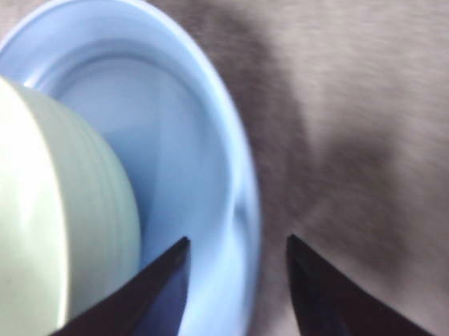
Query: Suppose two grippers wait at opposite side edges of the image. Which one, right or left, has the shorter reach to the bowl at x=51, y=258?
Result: left
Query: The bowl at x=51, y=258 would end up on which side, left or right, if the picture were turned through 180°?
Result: right
